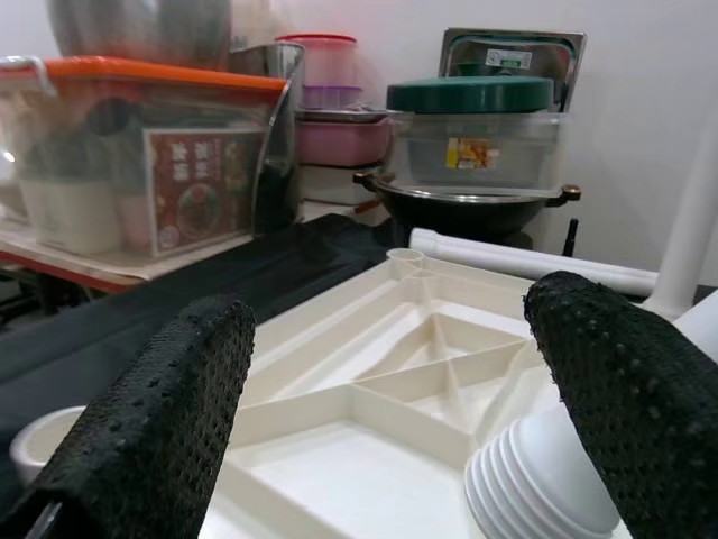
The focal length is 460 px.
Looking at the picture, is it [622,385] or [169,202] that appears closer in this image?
[622,385]

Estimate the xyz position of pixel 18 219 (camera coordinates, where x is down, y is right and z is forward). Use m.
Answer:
(-0.097, -0.668, 0.875)

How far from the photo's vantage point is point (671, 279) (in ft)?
1.718

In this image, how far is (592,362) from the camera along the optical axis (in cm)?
7.7

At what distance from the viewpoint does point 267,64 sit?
914 millimetres

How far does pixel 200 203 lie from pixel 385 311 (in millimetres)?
396

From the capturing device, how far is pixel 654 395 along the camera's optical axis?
0.206ft

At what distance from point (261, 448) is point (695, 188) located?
511 mm

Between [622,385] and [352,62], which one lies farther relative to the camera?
[352,62]

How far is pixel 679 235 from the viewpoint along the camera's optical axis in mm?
510

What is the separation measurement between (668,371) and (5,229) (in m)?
1.059

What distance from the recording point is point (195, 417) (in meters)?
0.067

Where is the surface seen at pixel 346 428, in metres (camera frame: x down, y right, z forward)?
(0.113, -0.013, 0.326)

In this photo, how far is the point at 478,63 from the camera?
0.946m

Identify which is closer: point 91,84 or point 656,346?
point 656,346

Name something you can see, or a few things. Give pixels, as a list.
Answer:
- green-lidded container (477, 113)
- dark pot (470, 207)

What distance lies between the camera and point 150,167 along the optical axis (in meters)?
0.646
